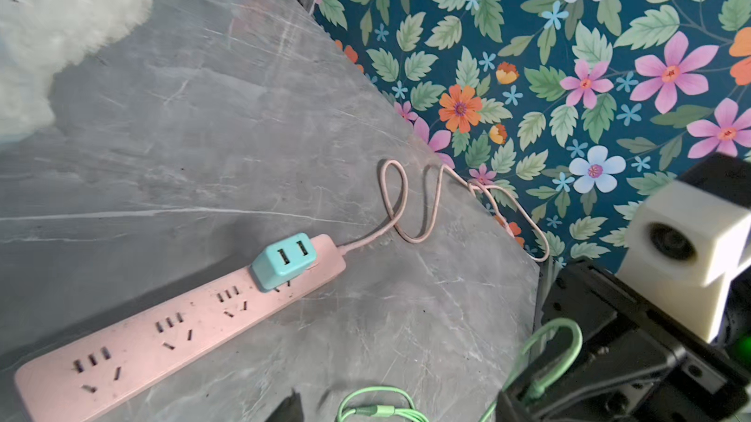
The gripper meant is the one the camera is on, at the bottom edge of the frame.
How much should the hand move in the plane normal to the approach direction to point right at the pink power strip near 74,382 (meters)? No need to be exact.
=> The alignment correction needed for the pink power strip near 74,382 in the end effector's frame is 0.20 meters to the left and 0.07 meters down.
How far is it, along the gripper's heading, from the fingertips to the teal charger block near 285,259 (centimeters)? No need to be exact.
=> 15 centimeters from the fingertips.
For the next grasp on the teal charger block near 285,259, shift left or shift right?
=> Pretty sure it's left.
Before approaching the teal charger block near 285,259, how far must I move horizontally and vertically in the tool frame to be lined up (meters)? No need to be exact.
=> Go 0.10 meters to the left and 0.04 meters down.
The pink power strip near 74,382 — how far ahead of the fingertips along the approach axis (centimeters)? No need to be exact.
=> About 6 centimeters, forward only.
